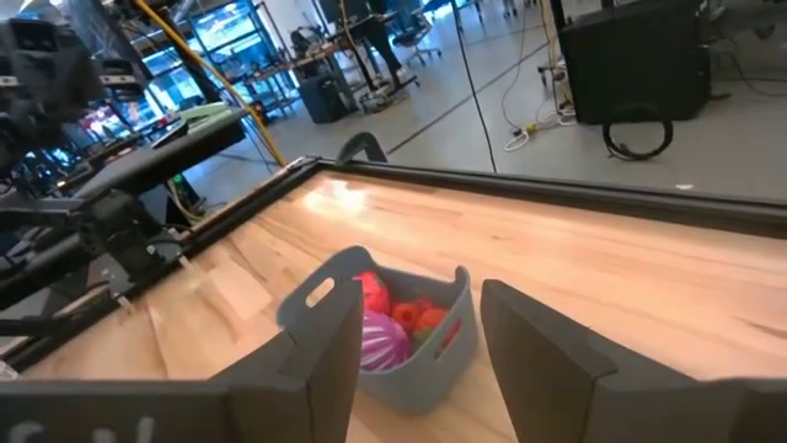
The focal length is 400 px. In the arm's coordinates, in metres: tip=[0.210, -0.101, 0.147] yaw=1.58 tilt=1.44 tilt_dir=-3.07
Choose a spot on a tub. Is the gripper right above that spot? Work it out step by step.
Tub: at (417, 302)
Going straight down, the gripper lands: below the picture
Offset right in the picture ≈ -0.050 m
Offset up in the picture ≈ 0.168 m
Picture right, in the arm's axes = (cos(yaw), sin(yaw)) = (cos(1.58), sin(1.58)) = (-0.009, 1.000)
Picture up, in the arm's axes = (-sin(yaw), cos(yaw)) = (-1.000, -0.009)
Move = offset right · picture right + offset up · picture up = -0.050 · (-0.009, 1.000) + 0.168 · (-1.000, -0.009) = (-0.168, -0.052) m
Target = tip + move = (0.210, -0.101) + (-0.168, -0.052) = (0.042, -0.153) m
Distance to move = √((-0.168)² + (-0.052)²) = 0.176 m
Lined up (within 0.02 m)? 0.176 ≥ 0.02, so no
